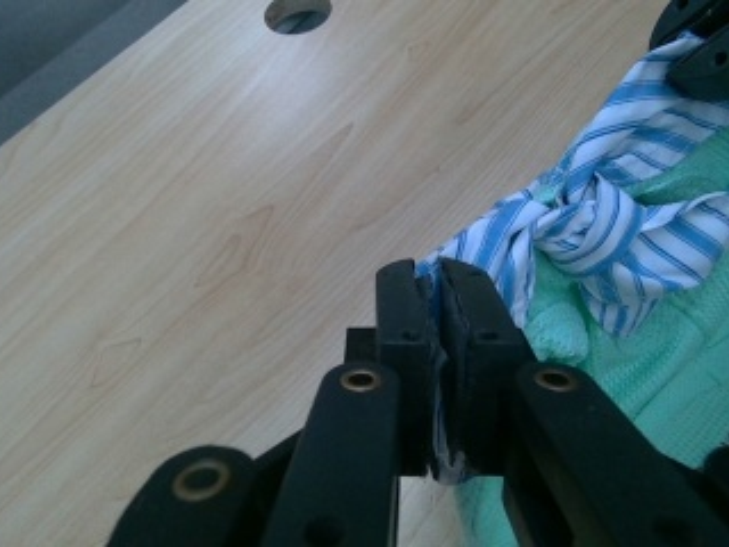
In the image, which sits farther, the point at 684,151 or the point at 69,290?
the point at 69,290

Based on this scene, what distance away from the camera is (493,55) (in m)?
0.312

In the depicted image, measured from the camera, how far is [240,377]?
0.237 metres

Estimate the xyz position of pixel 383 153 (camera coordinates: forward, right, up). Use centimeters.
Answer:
(28.7, 1.1, 6.9)

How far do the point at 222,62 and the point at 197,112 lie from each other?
0.046 meters

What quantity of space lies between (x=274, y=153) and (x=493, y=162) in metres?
0.128

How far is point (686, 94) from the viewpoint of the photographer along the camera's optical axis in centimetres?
12.7

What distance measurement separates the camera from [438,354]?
0.299 ft

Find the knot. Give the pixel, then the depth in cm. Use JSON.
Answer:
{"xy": [588, 224], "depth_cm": 10.7}

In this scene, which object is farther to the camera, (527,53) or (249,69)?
(249,69)

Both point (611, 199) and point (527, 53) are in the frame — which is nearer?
point (611, 199)

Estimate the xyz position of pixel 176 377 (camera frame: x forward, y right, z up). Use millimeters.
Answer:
(241, -91, -50)

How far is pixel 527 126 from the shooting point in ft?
0.931

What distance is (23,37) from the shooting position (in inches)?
50.17

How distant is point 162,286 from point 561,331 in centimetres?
20.9

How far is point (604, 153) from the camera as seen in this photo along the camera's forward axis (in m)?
0.130

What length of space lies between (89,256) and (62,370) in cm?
6.5

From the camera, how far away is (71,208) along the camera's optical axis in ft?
0.973
